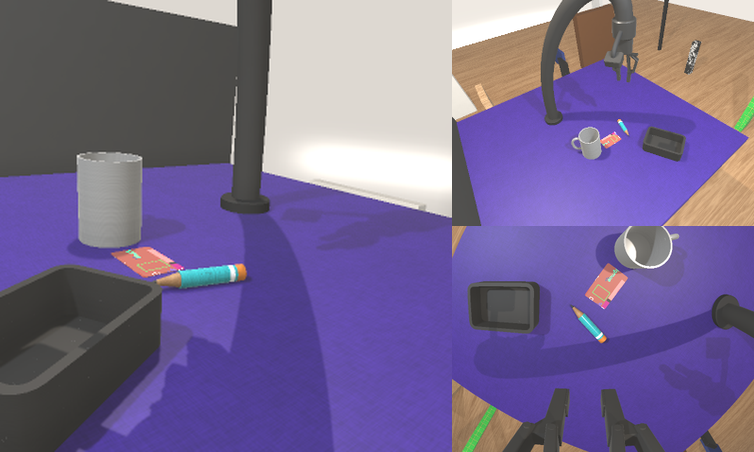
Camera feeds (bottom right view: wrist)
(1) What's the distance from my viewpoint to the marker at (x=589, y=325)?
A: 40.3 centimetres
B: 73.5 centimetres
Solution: A
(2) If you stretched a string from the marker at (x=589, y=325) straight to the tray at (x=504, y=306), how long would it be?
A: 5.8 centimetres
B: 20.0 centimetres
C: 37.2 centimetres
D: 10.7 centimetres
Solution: B
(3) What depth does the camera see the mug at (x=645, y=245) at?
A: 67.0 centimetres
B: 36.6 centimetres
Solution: B
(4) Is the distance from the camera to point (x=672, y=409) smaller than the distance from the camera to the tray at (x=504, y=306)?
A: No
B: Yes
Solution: A
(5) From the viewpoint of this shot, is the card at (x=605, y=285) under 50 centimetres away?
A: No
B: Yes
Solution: B
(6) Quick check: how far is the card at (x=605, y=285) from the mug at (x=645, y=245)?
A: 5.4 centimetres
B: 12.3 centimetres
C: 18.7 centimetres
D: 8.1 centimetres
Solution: B
